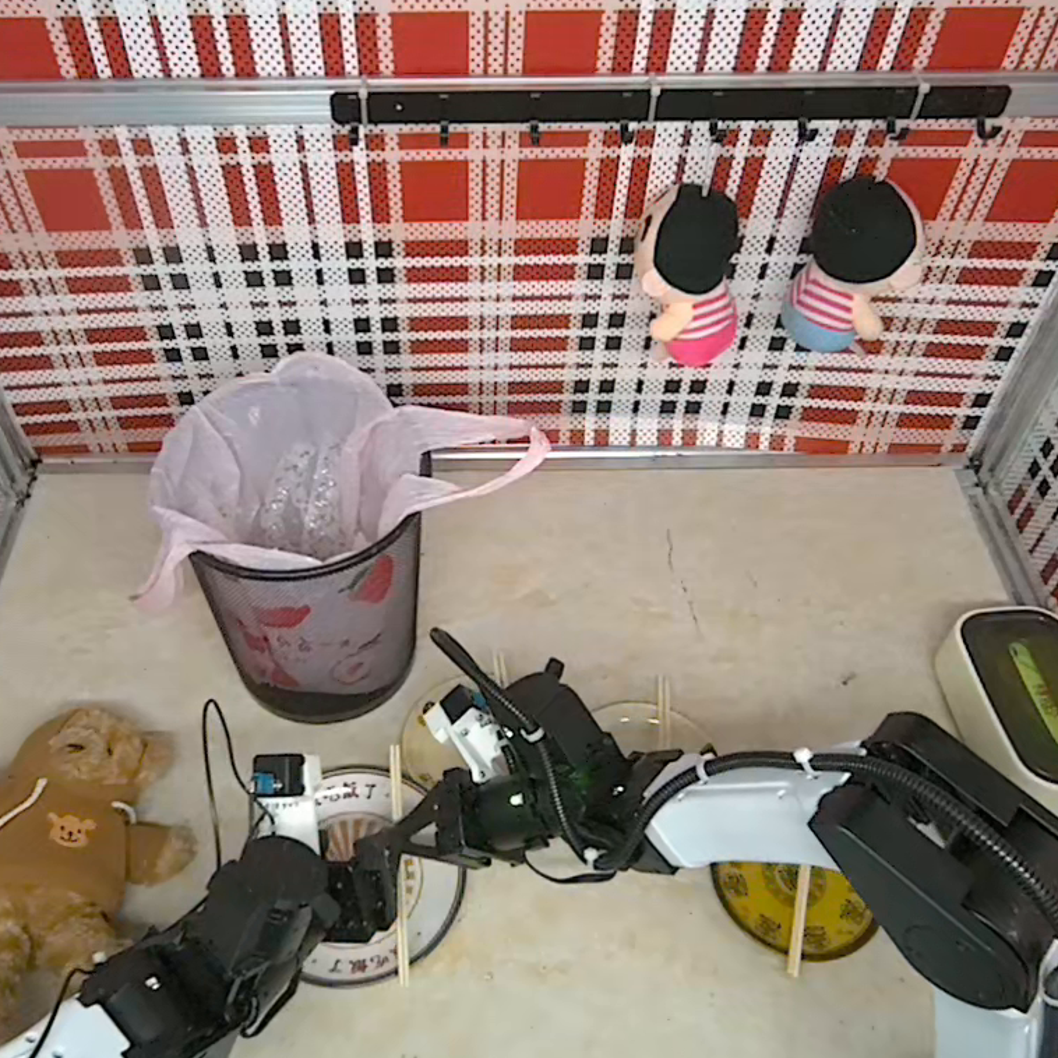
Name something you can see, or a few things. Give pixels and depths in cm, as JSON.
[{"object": "pink plastic bin liner", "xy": [295, 462], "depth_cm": 98.2}, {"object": "black mesh trash bin", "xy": [334, 639], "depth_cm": 89.3}, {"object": "doll with striped shirt", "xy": [829, 306], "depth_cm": 100.6}, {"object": "doll with pink dress", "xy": [690, 295], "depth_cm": 99.1}]
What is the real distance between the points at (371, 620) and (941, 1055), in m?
0.53
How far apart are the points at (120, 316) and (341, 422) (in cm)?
35.3
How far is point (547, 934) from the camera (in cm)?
88.0
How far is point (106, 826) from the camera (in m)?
0.89
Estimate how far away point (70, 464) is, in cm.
128.9
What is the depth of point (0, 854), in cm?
84.5
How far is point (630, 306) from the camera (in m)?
1.13
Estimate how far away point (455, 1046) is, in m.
0.81
